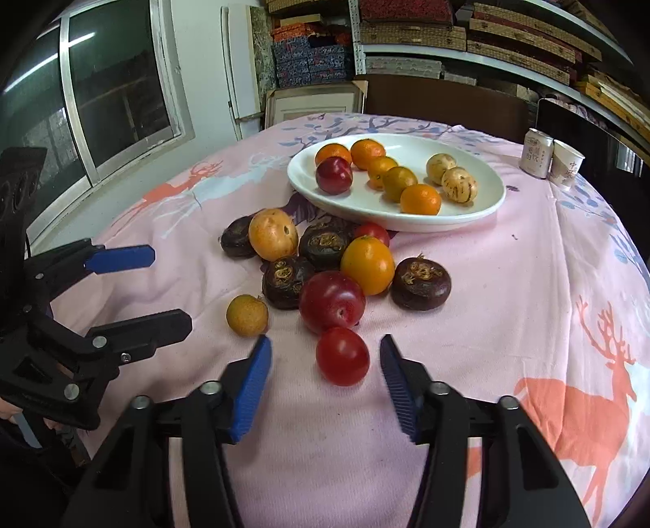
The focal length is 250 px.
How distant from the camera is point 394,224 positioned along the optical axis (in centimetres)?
18.6

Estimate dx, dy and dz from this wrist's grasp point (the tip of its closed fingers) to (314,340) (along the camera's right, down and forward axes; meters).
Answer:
(-0.009, 0.002, 0.020)

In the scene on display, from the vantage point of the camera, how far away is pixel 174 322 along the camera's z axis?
0.336 feet

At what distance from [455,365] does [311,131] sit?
55.6cm

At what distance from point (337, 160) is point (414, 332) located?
18.4cm

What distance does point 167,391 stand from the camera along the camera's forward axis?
123mm

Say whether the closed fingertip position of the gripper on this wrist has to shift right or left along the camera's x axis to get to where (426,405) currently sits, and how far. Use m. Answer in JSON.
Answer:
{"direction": "right", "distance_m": 0.033}

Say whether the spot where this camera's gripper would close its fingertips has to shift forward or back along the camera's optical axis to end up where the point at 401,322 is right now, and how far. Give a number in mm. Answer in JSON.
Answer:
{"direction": "forward", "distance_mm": 25}

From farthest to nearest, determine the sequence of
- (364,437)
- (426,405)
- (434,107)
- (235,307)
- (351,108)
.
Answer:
(351,108)
(434,107)
(235,307)
(364,437)
(426,405)

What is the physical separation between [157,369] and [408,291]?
0.176 metres

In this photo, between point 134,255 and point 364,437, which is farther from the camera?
point 134,255

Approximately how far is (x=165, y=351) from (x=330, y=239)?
0.150 metres

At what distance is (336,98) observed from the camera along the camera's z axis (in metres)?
1.084

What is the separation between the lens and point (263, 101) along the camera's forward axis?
1296 millimetres

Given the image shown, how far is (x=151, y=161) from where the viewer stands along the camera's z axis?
0.919m

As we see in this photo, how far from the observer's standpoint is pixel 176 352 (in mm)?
146

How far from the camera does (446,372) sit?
0.125 metres

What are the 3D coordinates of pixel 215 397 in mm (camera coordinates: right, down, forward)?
(-37, 40, 70)

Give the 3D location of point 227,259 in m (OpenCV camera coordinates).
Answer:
(-0.089, -0.016, 0.214)

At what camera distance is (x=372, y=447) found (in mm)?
100

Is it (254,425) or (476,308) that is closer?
(254,425)

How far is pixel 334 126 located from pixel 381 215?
46.1 centimetres

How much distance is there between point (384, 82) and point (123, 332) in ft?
4.542

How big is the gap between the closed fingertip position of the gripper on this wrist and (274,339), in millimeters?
42

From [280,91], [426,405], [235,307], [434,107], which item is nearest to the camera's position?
[426,405]

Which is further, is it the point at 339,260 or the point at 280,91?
the point at 280,91

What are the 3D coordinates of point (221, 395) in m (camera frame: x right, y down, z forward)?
(-0.036, 0.040, 0.072)
